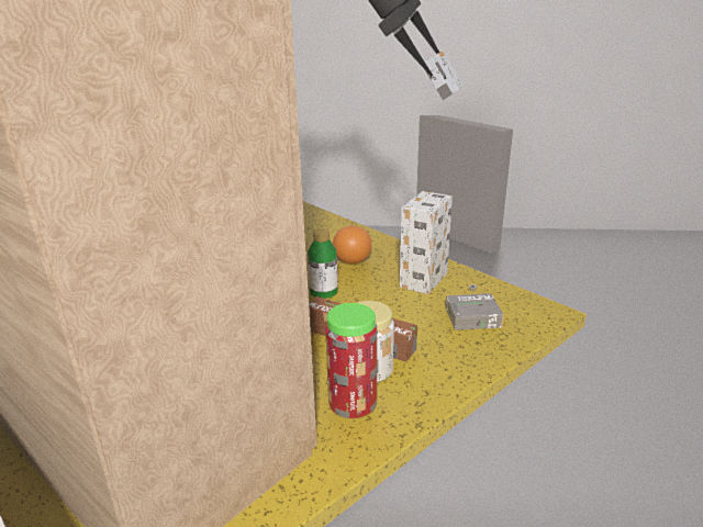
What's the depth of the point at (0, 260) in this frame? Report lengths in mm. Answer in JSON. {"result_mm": 467}
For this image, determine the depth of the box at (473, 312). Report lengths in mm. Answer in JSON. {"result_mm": 958}
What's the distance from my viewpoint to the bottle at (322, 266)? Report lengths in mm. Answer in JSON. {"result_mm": 1030}
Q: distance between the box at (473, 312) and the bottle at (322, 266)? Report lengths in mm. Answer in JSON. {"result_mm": 281}
